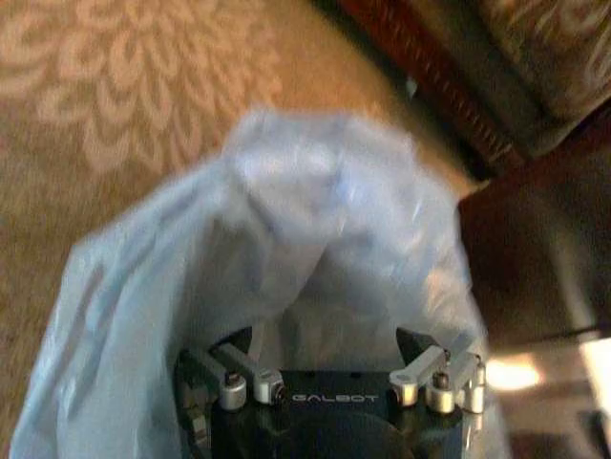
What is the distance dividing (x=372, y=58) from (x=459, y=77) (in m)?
0.217

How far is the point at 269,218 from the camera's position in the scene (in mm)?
129

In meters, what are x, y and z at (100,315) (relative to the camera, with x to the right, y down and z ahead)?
(-0.091, 0.027, 0.134)

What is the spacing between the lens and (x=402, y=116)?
33.42 inches

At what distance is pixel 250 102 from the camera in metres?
0.493

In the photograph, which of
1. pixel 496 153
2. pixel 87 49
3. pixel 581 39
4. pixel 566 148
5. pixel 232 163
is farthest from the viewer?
pixel 496 153

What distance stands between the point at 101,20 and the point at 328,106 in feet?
1.285

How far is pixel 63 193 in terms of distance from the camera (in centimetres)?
30.0

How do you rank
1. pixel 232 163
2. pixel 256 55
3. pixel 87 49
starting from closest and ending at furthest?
pixel 232 163
pixel 87 49
pixel 256 55

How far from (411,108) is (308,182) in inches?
33.80

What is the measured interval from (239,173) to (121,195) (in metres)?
0.283

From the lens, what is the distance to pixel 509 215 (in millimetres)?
491

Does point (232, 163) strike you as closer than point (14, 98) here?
Yes

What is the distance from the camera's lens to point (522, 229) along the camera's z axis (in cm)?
51.9

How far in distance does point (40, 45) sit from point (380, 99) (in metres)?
0.664

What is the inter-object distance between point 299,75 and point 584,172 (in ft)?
1.496

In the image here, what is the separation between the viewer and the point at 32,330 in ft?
0.856

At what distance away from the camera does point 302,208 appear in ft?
0.449

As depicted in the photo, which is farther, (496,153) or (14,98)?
(496,153)

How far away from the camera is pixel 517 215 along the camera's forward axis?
1.605 ft

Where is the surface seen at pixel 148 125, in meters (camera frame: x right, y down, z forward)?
(-0.195, -0.097, 0.373)

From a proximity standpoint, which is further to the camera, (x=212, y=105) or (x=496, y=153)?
(x=496, y=153)

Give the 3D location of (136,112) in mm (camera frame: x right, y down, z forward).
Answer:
(-206, -107, 366)
